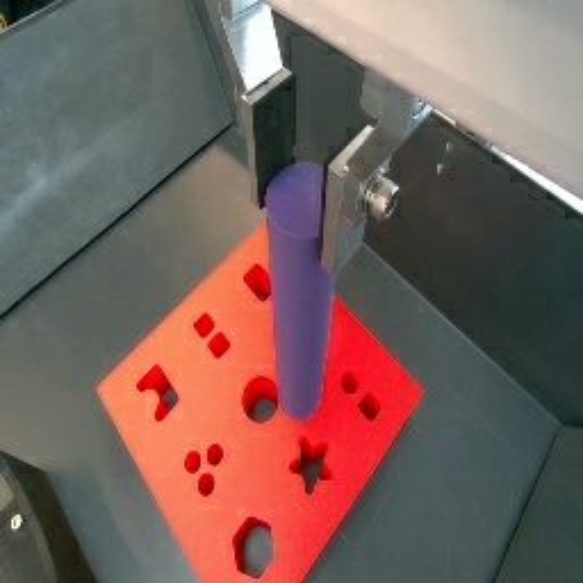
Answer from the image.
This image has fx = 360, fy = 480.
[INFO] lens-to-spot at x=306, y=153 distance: 49.4 centimeters.
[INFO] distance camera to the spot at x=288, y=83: 13.0 centimeters.
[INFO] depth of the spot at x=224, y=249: 47.7 centimeters.
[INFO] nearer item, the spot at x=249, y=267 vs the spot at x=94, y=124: The spot at x=249, y=267.
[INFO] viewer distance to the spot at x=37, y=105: 44.0 centimeters.
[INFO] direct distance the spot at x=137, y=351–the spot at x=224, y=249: 16.1 centimeters.
